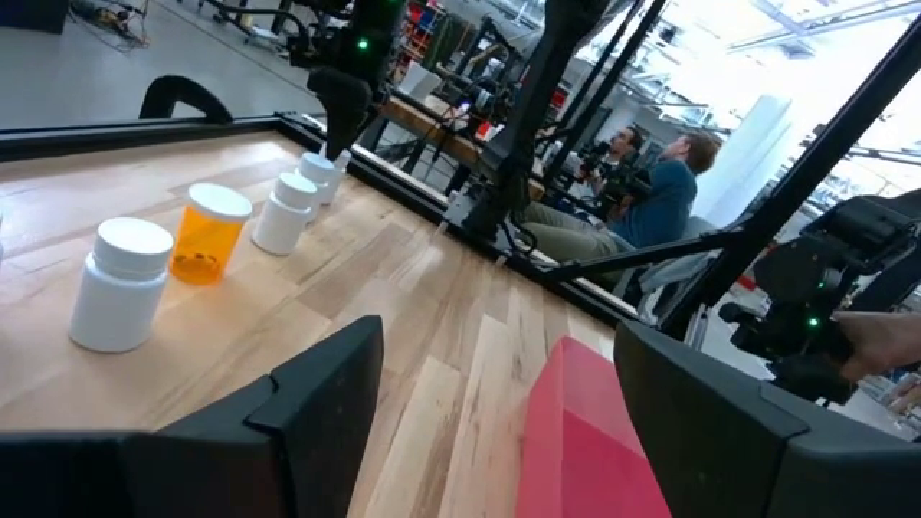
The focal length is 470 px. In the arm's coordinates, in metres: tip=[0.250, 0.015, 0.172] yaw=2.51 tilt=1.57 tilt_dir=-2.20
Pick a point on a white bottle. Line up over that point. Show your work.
White bottle: at (123, 282)
Spot straight below the gripper: below the picture
Gap right in the picture ≈ -0.151 m
Gap up in the picture ≈ 0.131 m
Picture right, in the arm's axes = (cos(yaw), sin(yaw)) = (cos(2.51), sin(2.51)) = (-0.807, 0.590)
Picture up, in the arm's axes = (-sin(yaw), cos(yaw)) = (-0.590, -0.807)
Move = gap right × picture right + gap up × picture up = -0.151 × (-0.807, 0.590) + 0.131 × (-0.590, -0.807) = (0.045, -0.195) m
Goal = tip + move = (0.250, 0.015) + (0.045, -0.195) = (0.295, -0.180) m
Distance to move = √(0.045² + (-0.195)²) = 0.200 m
Lined up to begin with (within 0.02 m)? 0.200 ≥ 0.02, so no
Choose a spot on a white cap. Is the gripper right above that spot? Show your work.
White cap: at (219, 202)
Spot straight below the gripper: below the picture
Gap right in the picture ≈ -0.157 m
Gap up in the picture ≈ 0.235 m
Picture right, in the arm's axes = (cos(yaw), sin(yaw)) = (cos(2.51), sin(2.51)) = (-0.807, 0.590)
Picture up, in the arm's axes = (-sin(yaw), cos(yaw)) = (-0.590, -0.807)
Move = gap right × picture right + gap up × picture up = -0.157 × (-0.807, 0.590) + 0.235 × (-0.590, -0.807) = (-0.012, -0.282) m
Goal = tip + move = (0.250, 0.015) + (-0.012, -0.282) = (0.238, -0.267) m
Distance to move = √((-0.012)² + (-0.282)²) = 0.282 m
Lined up (within 0.02 m)? 0.282 ≥ 0.02, so no
